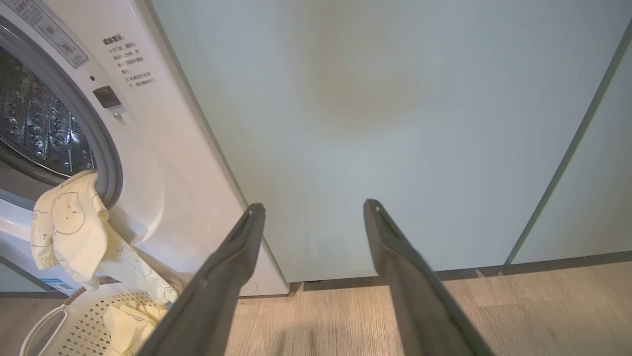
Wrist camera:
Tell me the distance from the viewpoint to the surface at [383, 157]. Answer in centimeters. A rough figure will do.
29 cm.

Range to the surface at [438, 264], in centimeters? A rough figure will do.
45 cm.

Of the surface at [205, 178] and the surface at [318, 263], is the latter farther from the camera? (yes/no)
Yes.

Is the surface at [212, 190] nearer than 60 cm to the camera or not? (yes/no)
Yes.

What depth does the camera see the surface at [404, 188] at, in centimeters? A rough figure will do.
32 cm.

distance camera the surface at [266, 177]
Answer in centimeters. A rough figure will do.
31 cm.

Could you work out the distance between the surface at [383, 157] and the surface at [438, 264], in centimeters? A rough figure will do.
28 cm.

